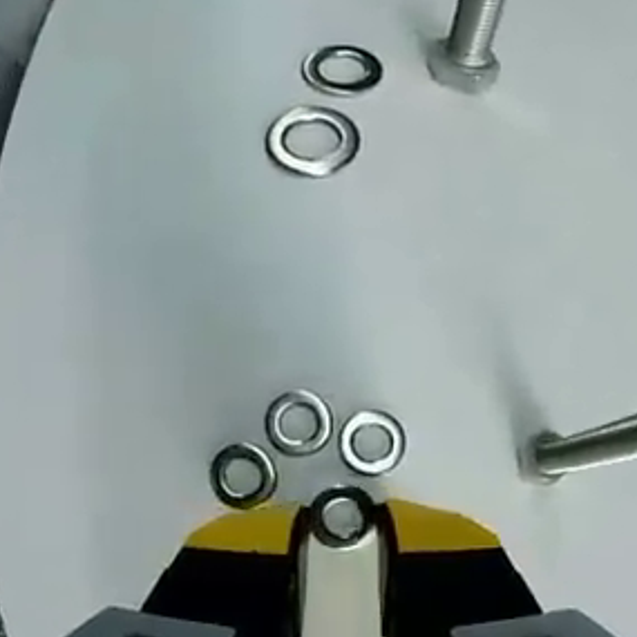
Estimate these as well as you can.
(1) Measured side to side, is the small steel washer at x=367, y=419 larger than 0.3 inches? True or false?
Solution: True
